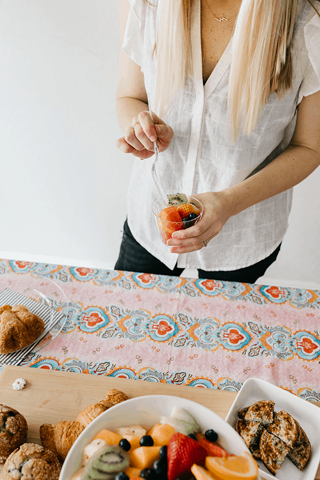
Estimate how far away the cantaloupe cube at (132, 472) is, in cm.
46.0
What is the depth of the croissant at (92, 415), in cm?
66.9
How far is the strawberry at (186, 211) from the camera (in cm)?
80.2
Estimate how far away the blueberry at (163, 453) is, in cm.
47.5
